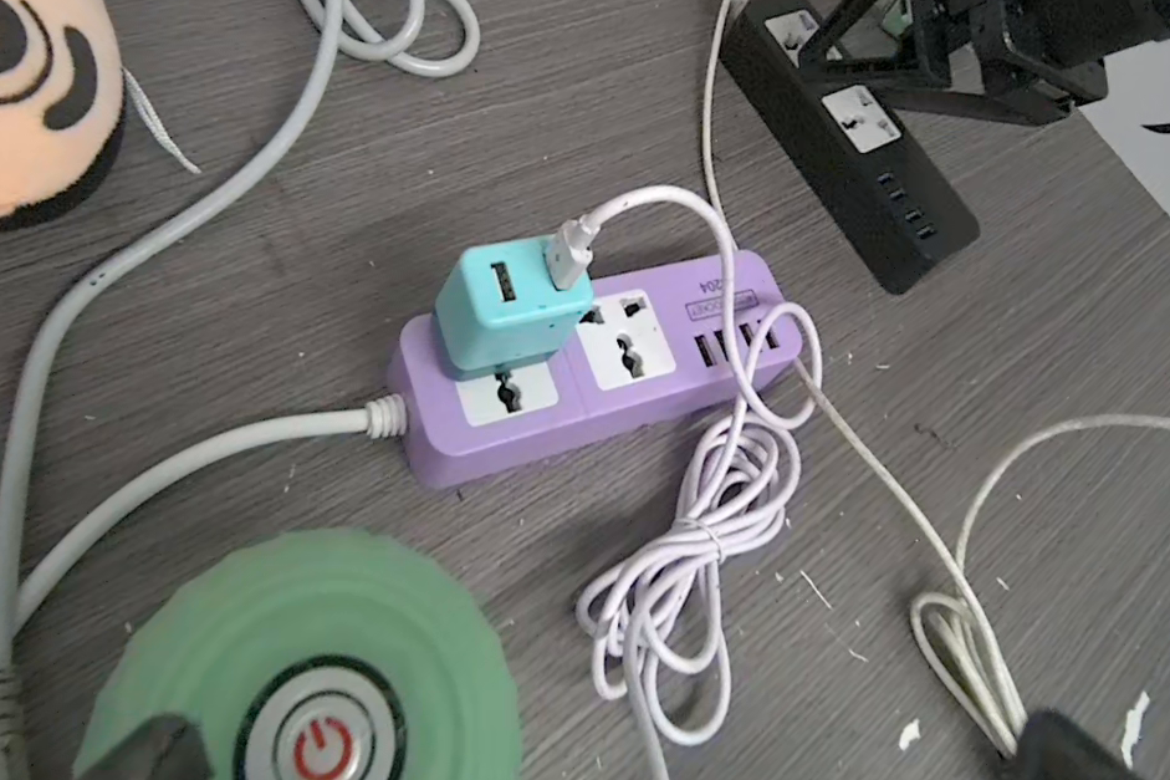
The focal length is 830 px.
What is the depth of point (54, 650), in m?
0.23
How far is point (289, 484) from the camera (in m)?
0.27
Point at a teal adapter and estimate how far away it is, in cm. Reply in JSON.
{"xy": [505, 319], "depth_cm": 24.5}
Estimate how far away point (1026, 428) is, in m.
0.40
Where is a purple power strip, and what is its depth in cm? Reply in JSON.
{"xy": [637, 371], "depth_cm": 30.7}
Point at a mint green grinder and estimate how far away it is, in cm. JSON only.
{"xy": [322, 651], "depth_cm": 15.3}
